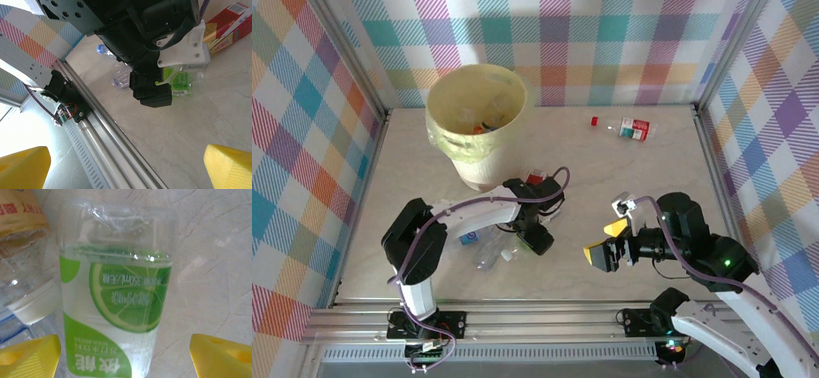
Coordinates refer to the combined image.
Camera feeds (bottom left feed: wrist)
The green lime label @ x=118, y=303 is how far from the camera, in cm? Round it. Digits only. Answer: 7
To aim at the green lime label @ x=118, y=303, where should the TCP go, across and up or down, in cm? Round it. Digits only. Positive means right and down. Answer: 0, -3
